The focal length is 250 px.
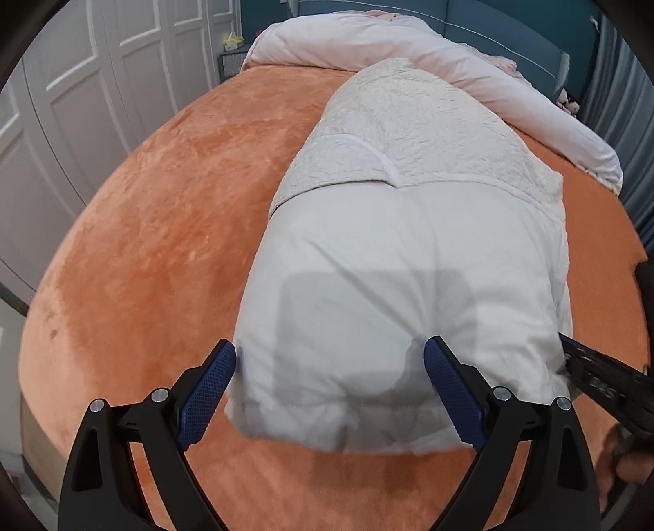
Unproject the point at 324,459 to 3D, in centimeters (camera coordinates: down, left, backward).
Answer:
(13.6, 0.3, -14.9)

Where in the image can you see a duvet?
(409,53)

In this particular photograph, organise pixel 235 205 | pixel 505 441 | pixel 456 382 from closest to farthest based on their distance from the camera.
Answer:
pixel 505 441, pixel 456 382, pixel 235 205

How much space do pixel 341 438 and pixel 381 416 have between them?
23 millimetres

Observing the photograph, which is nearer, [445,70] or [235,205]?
[235,205]

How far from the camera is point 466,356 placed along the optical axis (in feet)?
0.36

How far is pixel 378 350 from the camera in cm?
11.0

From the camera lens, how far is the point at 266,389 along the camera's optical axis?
109mm

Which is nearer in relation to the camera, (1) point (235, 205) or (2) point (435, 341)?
(2) point (435, 341)

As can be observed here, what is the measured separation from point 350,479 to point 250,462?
0.07 meters

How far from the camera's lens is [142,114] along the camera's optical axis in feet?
2.42

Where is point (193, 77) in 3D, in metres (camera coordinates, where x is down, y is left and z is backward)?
(-1.112, 0.763, -0.958)

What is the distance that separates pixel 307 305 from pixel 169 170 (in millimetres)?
331

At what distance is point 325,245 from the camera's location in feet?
0.41

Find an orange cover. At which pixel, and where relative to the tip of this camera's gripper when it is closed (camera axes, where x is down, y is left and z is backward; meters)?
[164, 229], offset (-0.085, 0.186, -0.110)

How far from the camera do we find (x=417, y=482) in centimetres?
13.8

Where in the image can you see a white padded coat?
[401, 262]

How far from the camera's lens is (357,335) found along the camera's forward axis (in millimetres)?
112

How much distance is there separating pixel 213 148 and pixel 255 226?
190 mm

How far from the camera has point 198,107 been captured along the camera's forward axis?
0.42 meters
